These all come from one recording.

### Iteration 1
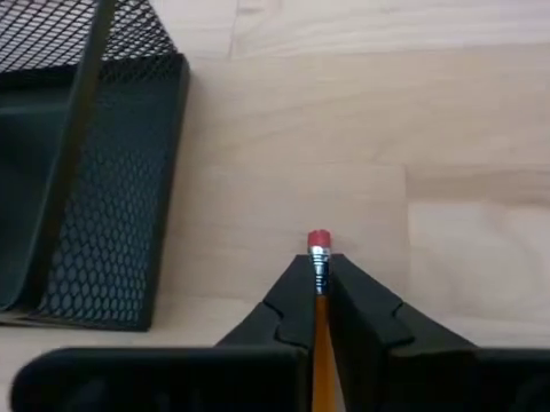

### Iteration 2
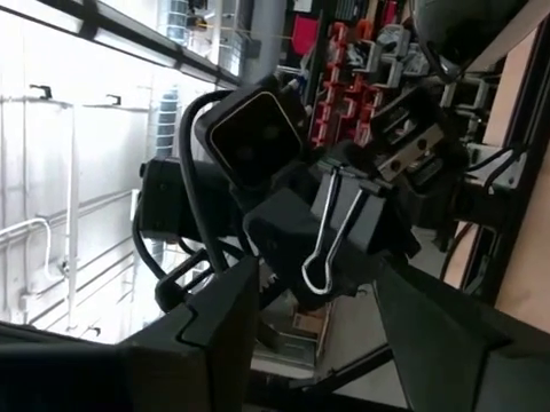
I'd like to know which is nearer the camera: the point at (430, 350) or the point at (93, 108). The point at (430, 350).
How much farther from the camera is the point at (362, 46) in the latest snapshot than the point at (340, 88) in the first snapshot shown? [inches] 71.9 inches.
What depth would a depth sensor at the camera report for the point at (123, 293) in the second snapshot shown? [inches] 157.8 inches.
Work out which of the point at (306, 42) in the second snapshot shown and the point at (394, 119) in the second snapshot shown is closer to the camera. The point at (394, 119) in the second snapshot shown.
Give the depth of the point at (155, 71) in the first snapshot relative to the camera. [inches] 4.9 inches.
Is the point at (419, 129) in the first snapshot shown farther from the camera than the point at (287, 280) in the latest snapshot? No.
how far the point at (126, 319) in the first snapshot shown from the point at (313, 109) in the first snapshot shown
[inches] 3.6 inches.
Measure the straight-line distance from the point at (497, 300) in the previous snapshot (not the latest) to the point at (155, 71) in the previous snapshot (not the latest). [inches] 4.9 inches.
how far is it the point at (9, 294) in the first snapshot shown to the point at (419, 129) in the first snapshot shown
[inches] 5.8 inches.
